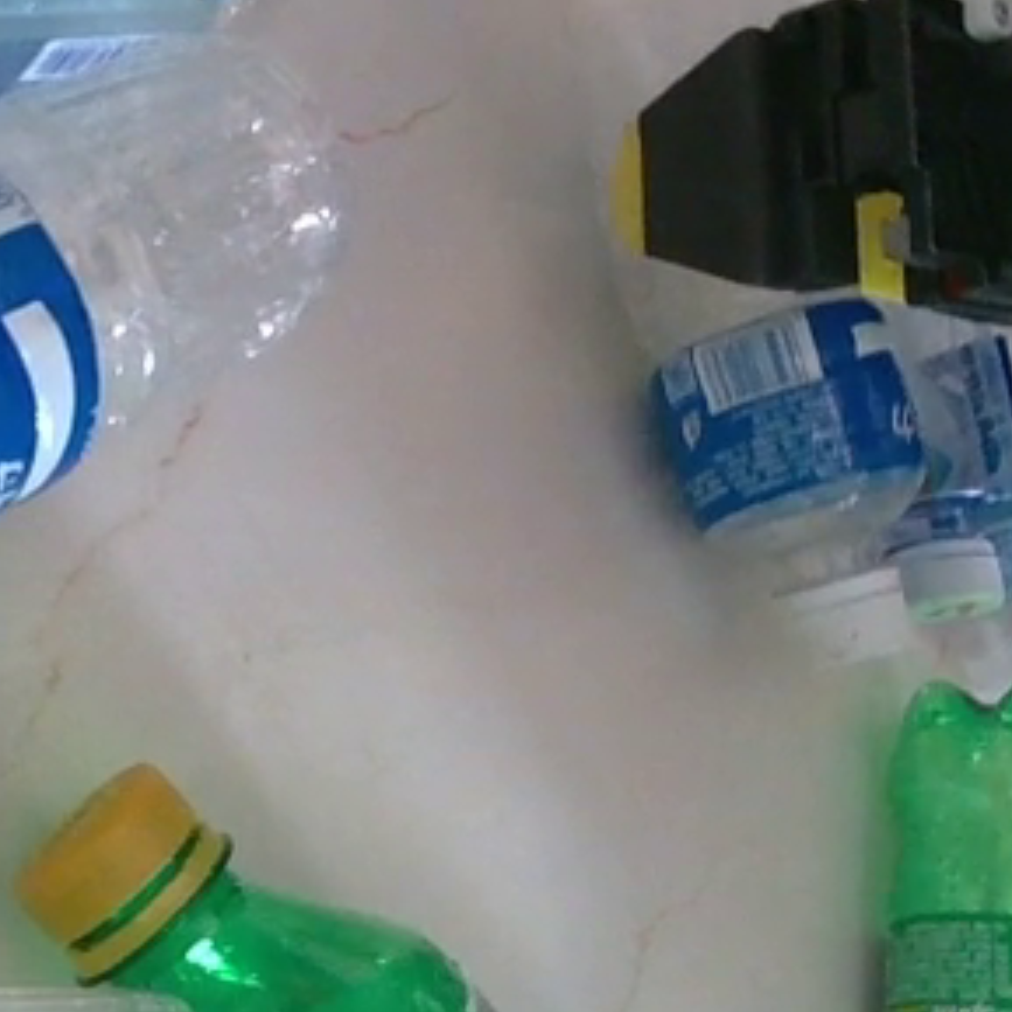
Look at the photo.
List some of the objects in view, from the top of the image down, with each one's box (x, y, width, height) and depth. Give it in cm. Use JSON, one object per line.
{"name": "clear soda water bottle", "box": [602, 123, 326, 472], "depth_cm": 34.3}
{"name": "clear bottle blue label", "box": [651, 301, 273, 231], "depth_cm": 34.8}
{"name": "clear bottle white cap", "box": [893, 539, 112, 88], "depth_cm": 40.3}
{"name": "clear bottle white cap", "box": [756, 567, 161, 102], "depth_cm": 40.7}

